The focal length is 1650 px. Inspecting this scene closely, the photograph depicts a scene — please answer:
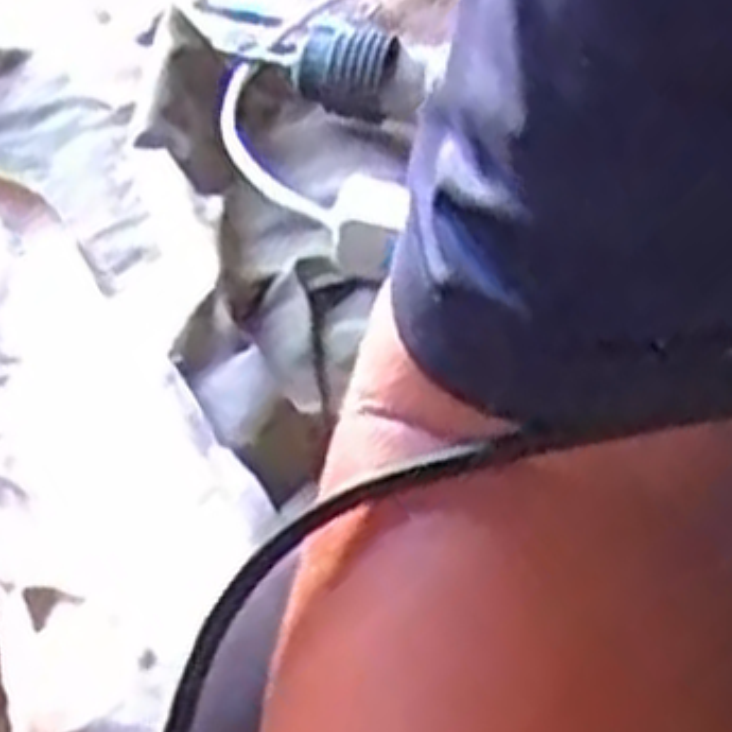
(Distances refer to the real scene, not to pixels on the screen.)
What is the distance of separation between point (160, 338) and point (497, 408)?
0.56 m

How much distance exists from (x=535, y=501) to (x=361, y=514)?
35mm

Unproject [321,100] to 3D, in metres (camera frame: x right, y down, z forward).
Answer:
(-0.026, -0.155, 0.959)

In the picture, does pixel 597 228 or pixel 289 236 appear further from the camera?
pixel 289 236

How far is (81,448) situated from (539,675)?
0.51 meters

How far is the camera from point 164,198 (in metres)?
0.94

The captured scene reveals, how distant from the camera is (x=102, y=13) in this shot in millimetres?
1044

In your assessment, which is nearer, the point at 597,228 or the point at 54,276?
the point at 597,228

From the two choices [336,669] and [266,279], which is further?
[266,279]

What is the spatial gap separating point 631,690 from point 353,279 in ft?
1.96

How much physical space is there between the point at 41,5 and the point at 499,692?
0.84 m

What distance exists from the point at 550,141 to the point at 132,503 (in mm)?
495

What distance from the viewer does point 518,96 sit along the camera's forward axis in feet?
0.90

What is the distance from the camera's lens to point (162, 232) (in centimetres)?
92.6

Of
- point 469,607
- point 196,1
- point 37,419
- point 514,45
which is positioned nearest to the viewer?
point 514,45

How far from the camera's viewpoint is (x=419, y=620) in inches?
11.94

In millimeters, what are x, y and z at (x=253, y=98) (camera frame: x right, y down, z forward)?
(-65, -155, 953)

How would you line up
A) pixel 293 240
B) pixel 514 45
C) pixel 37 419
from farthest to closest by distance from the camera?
pixel 293 240, pixel 37 419, pixel 514 45

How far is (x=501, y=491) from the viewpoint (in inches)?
12.15

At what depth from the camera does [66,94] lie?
1002 millimetres

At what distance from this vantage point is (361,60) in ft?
3.18

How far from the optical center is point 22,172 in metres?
0.95

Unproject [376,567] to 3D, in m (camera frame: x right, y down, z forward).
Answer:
(0.002, 0.038, 0.314)
